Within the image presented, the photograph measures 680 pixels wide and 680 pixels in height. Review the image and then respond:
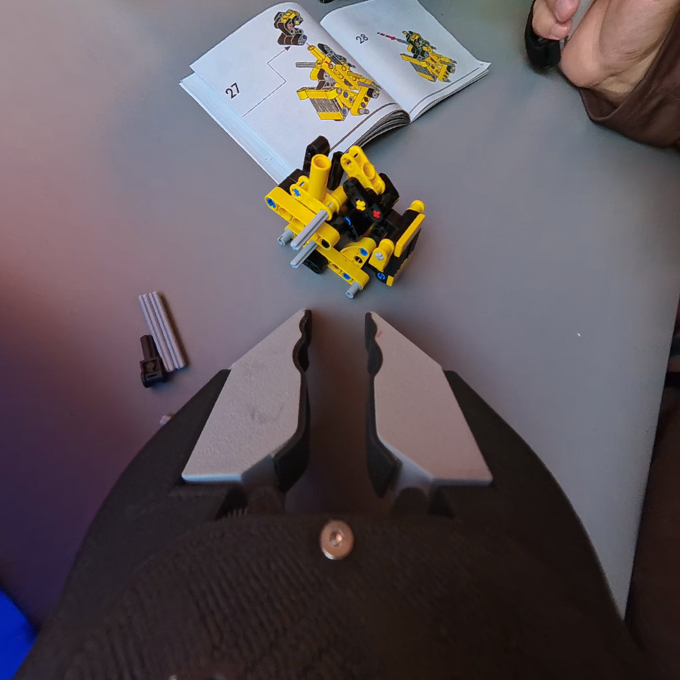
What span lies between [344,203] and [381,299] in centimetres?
5.7

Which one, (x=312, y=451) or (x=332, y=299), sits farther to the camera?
(x=332, y=299)

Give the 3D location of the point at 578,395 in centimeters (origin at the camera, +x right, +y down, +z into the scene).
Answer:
(15.6, 3.6, 18.7)

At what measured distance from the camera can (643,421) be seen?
0.19m

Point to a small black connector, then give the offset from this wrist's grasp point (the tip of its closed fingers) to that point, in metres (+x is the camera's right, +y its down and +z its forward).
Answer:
[150,362], offset (-0.083, 0.025, -0.026)

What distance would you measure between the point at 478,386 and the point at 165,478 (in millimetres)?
162

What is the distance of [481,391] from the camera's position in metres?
0.17

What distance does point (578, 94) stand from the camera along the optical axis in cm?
28.7

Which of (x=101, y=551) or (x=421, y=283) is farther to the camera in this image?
(x=421, y=283)

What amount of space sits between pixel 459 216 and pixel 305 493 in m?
0.20

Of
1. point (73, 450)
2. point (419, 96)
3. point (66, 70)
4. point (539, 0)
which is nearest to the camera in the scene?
point (73, 450)

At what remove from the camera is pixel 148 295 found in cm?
13.5

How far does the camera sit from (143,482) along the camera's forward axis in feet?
0.20

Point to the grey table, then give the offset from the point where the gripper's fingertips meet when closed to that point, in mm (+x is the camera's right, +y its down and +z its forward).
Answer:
[515, 257], offset (127, -44, 53)

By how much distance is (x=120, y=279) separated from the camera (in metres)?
0.14

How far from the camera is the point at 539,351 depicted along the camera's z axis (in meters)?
0.19

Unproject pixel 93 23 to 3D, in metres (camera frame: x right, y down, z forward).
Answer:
(-0.146, -0.188, 0.169)

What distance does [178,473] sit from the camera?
64 mm

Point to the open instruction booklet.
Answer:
[331, 73]

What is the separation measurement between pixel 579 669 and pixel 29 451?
0.17m
